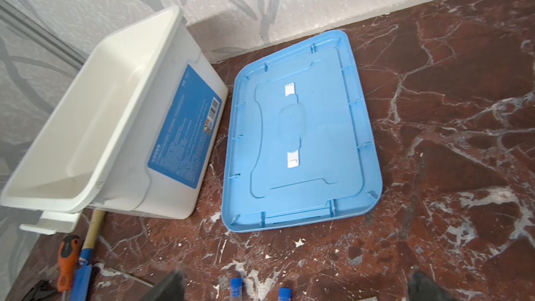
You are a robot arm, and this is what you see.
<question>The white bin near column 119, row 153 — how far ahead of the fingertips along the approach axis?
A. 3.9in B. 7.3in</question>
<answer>B</answer>
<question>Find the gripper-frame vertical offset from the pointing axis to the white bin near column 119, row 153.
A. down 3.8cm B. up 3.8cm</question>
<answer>A</answer>
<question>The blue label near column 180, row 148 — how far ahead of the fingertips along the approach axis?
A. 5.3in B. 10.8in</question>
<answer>B</answer>
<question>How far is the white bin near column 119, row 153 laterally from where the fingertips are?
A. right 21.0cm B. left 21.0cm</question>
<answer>B</answer>
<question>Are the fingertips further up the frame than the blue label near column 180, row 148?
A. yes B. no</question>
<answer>B</answer>
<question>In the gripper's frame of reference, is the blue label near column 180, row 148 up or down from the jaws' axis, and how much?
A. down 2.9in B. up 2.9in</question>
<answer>A</answer>
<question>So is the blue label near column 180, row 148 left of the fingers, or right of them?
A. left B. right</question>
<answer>A</answer>
